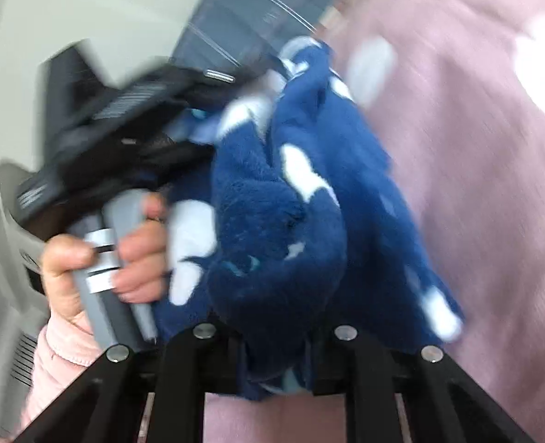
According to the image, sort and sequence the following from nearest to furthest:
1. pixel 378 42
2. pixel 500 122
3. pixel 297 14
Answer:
pixel 500 122
pixel 378 42
pixel 297 14

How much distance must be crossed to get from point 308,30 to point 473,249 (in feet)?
3.240

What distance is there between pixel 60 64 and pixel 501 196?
26.2cm

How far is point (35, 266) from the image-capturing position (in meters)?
2.859

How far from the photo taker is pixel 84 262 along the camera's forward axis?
0.450ft

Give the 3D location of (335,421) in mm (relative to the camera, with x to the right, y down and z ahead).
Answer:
(31, 99, 113)

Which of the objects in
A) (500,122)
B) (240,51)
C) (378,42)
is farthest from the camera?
(240,51)

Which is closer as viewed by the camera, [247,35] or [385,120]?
[385,120]

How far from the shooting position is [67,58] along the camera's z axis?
0.449ft

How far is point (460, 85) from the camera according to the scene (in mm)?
118

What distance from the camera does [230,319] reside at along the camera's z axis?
83 mm

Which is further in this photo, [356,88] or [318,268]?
[356,88]

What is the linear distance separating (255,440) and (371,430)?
0.154 meters

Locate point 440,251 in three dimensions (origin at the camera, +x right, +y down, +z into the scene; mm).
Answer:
(75, 15, 112)

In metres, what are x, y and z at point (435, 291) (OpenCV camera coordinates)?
(0.063, 0.028, 0.095)

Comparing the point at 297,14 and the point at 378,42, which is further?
the point at 297,14

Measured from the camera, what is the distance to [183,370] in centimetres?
6.2

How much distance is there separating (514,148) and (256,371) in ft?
0.442

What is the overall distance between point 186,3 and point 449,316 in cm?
153.9

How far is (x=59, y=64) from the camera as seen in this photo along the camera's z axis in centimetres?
13.3

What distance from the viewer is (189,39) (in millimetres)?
1057

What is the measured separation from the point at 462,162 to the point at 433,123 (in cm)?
3.4

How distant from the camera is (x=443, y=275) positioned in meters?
0.106
